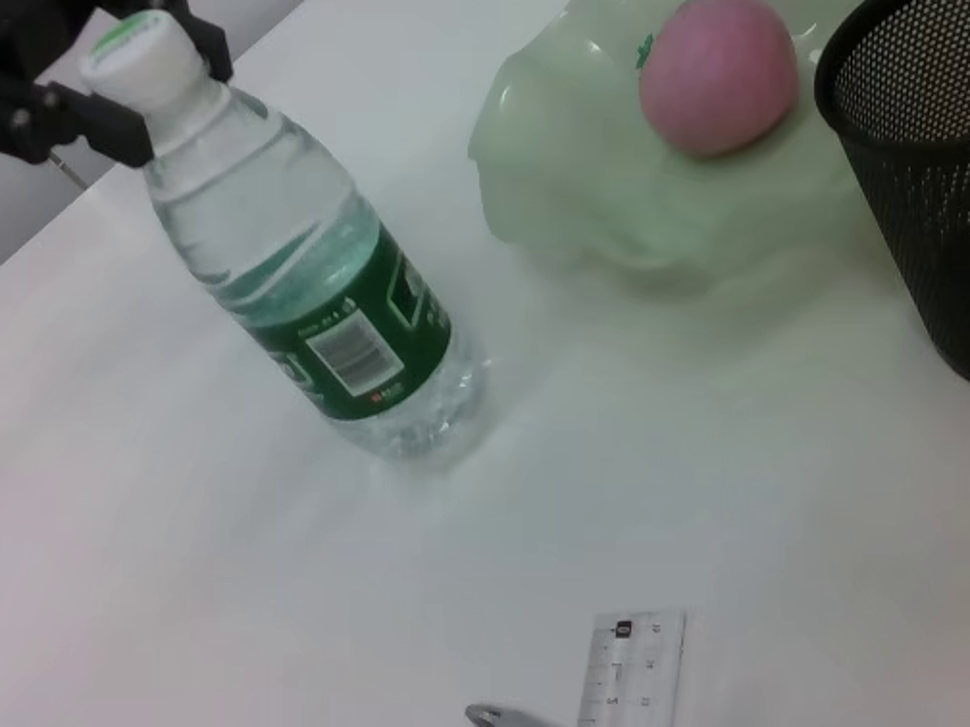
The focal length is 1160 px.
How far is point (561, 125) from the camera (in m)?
0.506
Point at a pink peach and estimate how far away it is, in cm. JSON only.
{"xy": [720, 74], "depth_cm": 44.9}
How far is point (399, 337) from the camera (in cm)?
42.0
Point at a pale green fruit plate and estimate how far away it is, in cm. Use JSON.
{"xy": [584, 197], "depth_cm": 48.7}
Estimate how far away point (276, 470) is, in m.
0.487
